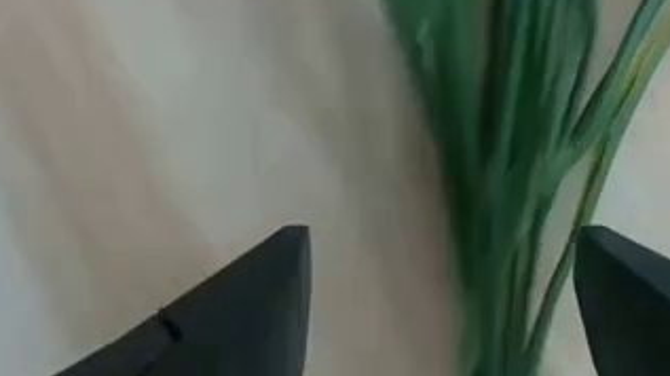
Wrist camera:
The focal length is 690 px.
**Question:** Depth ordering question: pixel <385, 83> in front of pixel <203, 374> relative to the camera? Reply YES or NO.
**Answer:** NO

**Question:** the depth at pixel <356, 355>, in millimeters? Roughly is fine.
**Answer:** about 120 mm

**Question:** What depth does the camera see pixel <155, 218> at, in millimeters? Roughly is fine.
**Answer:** about 122 mm

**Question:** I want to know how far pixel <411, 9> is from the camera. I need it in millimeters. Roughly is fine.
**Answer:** about 120 mm

